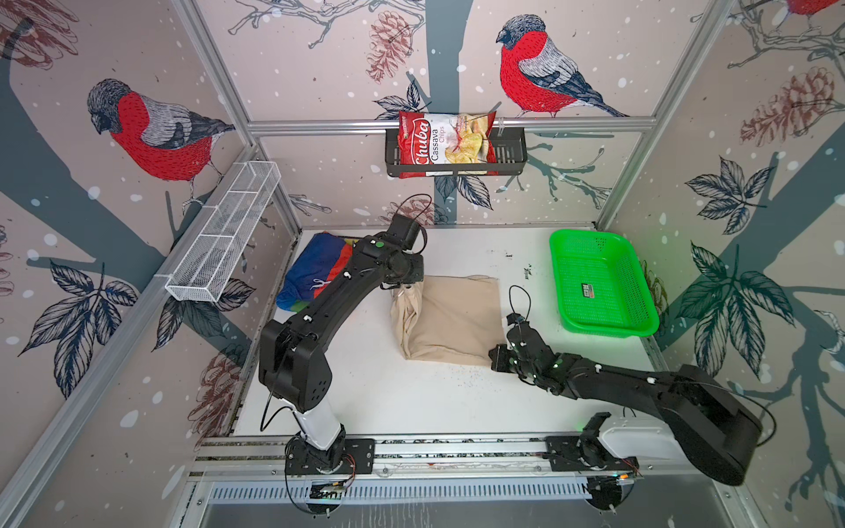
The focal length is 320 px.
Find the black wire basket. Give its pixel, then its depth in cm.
(512, 159), 97.2 cm
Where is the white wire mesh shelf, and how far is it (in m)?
(247, 188), 0.922 m
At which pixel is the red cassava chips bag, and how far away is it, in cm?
(471, 146), 90.9 cm
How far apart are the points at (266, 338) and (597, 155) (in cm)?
109.9
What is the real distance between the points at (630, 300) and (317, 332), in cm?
93.3
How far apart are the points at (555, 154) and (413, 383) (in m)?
0.851
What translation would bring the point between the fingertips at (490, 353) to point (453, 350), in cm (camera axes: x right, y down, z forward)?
-10.1, -0.6, 0.5
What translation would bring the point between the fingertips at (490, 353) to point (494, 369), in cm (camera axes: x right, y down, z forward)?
-0.8, 0.6, -11.0
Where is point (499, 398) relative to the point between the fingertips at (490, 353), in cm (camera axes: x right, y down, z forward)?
1.6, 10.4, -4.8
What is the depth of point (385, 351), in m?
0.927
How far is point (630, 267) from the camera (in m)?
1.028
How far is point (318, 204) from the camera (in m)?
1.226
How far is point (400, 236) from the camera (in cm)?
65.8
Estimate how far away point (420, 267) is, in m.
0.766
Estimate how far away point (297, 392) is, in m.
0.460
